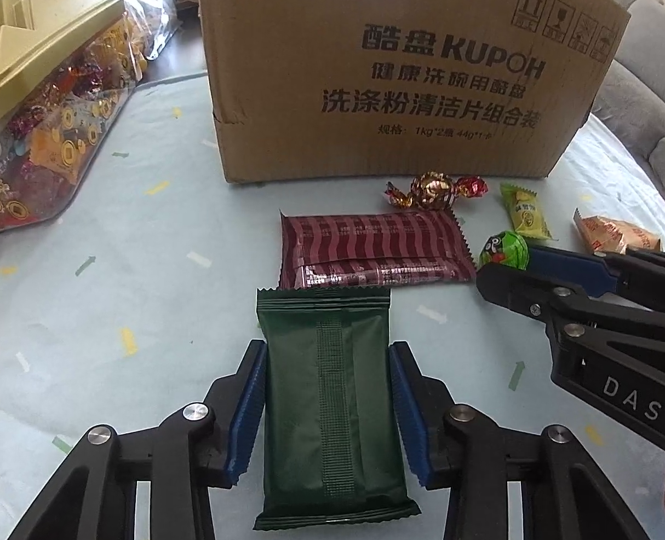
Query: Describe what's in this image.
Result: A black gripper is around a dark green packet over a pale patterned cloth, with other wrapped snacks, a second black gripper and a cardboard box nearby.
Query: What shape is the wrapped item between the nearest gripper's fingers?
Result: Rectangular
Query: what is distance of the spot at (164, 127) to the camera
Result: It's 21 cm away.
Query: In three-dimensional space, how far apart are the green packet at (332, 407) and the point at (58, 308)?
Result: Roughly 14 cm.
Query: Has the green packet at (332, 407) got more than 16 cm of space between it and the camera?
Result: Nope
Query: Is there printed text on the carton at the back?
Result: Yes, dark printed text.
